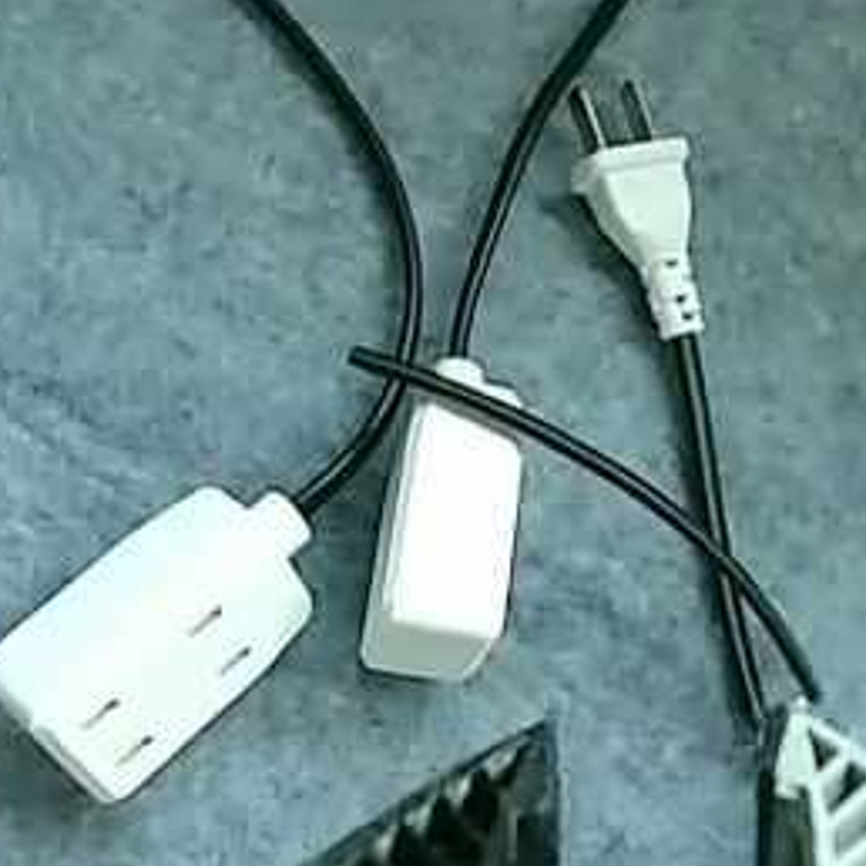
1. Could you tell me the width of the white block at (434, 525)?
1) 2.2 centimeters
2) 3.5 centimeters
1)
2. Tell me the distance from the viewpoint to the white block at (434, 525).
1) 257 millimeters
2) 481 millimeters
1)
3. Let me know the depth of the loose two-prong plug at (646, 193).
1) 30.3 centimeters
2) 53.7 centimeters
1)
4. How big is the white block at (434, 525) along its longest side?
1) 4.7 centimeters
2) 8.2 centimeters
1)
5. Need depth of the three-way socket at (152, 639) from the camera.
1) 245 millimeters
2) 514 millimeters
1)
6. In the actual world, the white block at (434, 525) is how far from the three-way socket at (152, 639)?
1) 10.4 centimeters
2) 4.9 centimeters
2)
